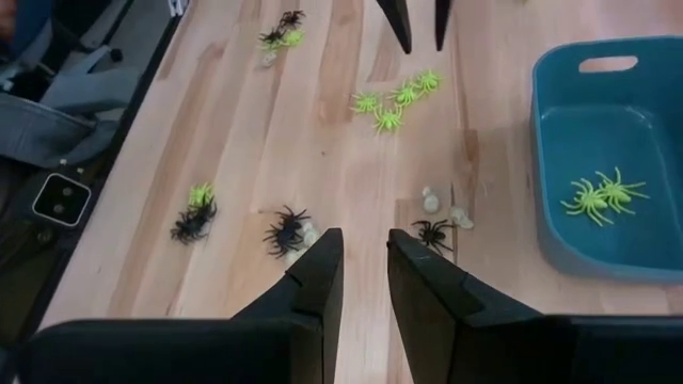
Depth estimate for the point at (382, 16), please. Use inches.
It's 15.2 inches away.

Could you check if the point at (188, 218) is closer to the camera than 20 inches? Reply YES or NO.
YES

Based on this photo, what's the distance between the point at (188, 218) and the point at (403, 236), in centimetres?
Straight line: 27.3 centimetres.

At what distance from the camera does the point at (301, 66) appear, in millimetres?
About 381 millimetres from the camera.

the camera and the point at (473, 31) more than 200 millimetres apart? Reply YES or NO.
YES

